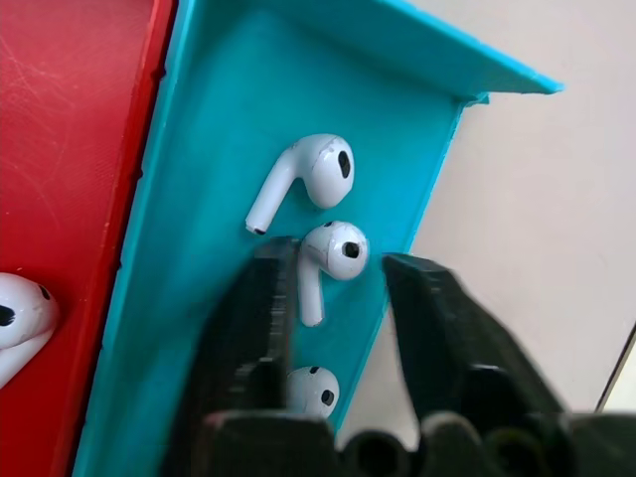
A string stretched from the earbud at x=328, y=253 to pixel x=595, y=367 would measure 14 cm.
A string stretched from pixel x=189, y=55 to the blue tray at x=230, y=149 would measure 2 cm.
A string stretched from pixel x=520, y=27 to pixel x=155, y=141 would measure 10 cm.
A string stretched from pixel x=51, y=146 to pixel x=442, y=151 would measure 10 cm.
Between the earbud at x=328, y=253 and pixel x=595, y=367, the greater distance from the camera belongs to pixel x=595, y=367.
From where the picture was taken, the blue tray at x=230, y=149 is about 9 cm away.
